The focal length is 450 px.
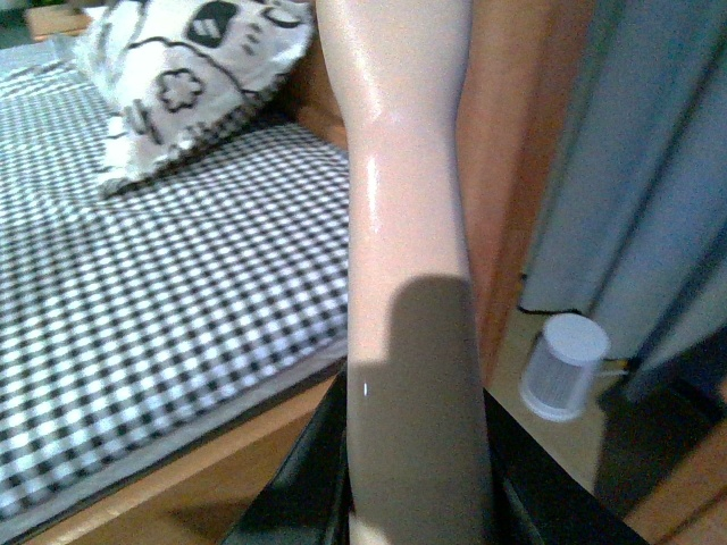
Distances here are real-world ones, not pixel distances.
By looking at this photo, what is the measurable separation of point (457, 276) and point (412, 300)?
0.034ft

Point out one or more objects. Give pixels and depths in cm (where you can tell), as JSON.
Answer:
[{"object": "white cylinder", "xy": [565, 362]}, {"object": "beige handle", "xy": [403, 170], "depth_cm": 8.8}]

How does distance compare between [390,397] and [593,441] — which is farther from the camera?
[593,441]

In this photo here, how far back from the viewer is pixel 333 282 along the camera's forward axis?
431mm

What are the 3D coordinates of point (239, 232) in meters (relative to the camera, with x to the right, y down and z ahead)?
(-0.137, -0.050, 0.497)

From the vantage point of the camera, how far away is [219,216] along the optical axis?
523 millimetres

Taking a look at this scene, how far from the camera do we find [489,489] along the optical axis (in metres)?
0.07

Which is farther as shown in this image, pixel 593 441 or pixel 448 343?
pixel 593 441

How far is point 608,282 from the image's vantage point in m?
1.09

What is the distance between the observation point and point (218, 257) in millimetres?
467

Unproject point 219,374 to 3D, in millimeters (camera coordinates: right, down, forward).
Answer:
(-120, 81, 377)

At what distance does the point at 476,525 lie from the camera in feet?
0.22

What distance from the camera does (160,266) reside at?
0.46 meters

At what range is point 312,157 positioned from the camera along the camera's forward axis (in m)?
0.62

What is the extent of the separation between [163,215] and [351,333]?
0.52m

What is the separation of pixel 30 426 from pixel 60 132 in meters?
0.59

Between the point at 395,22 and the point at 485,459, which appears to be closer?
the point at 485,459

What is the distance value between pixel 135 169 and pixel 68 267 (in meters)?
0.15
